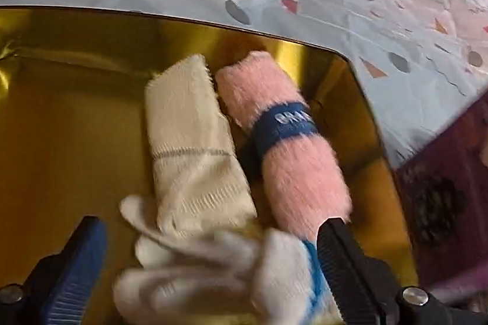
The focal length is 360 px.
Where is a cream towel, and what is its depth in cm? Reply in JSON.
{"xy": [202, 190], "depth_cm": 16.8}
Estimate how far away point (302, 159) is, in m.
0.193
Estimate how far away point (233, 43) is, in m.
0.247
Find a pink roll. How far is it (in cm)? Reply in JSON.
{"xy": [307, 192], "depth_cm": 18.5}
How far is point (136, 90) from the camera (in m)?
0.255
